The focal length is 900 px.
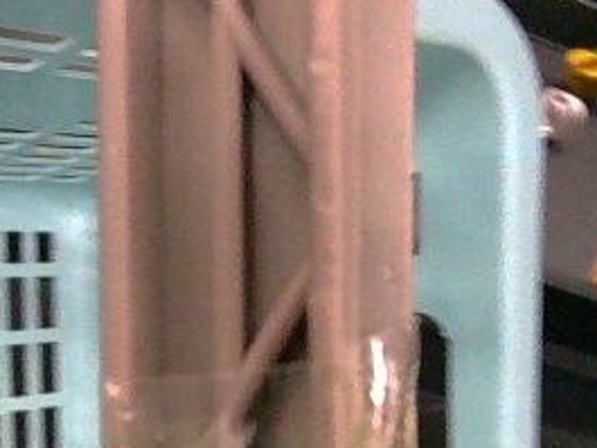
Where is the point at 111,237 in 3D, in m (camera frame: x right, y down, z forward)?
(-0.014, 0.001, 0.069)

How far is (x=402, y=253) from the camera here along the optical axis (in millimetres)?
72

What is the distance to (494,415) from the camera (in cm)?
24.2

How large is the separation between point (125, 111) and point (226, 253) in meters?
0.013

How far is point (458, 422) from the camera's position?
0.821ft

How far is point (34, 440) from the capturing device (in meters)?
0.337

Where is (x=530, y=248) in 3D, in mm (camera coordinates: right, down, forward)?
(58, 7, 241)

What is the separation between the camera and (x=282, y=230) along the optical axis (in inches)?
2.71

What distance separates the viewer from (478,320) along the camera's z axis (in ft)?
0.797

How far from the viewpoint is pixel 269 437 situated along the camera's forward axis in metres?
0.068

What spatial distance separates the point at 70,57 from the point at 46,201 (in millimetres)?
142

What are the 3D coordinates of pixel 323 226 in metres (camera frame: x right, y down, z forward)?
(0.002, 0.000, 0.067)

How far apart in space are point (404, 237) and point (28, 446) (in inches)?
11.80

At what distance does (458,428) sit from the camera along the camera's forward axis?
250 mm

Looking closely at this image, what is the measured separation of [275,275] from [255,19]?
0.019m

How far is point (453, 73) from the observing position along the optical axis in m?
0.234
